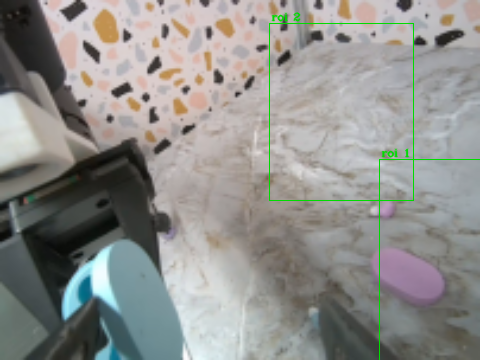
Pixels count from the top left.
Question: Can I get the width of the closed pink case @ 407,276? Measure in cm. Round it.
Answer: 4

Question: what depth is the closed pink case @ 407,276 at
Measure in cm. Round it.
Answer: 24

